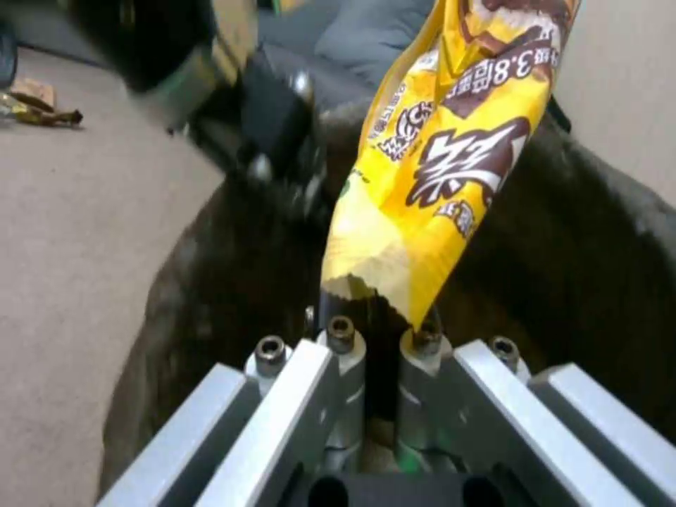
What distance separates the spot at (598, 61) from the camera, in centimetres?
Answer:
Around 94.0cm.
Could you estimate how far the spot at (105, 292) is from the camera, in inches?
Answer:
Around 19.8in.
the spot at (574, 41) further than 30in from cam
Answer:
Yes.
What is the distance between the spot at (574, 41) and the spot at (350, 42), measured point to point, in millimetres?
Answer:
Around 760mm.
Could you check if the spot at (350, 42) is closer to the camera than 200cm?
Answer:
Yes.
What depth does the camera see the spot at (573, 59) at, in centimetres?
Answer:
Around 100.1cm.
